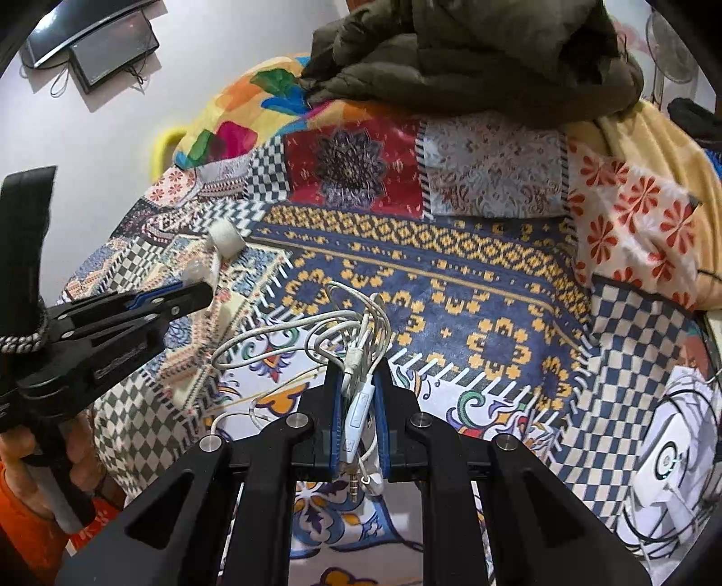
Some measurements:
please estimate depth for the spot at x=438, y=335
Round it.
About 17 centimeters.
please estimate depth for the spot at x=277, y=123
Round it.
About 45 centimeters.
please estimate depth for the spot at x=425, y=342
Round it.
About 17 centimeters.
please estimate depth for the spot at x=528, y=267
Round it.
About 17 centimeters.
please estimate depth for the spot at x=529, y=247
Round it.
About 18 centimeters.
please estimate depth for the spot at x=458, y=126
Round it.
About 23 centimeters.
